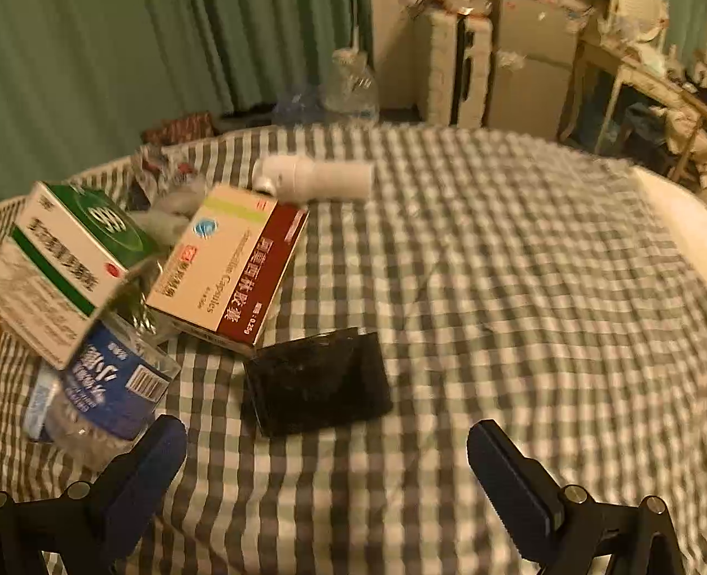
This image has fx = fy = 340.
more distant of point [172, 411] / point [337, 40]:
point [337, 40]
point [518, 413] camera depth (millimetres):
163
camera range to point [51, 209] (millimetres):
116
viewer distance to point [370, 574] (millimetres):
123
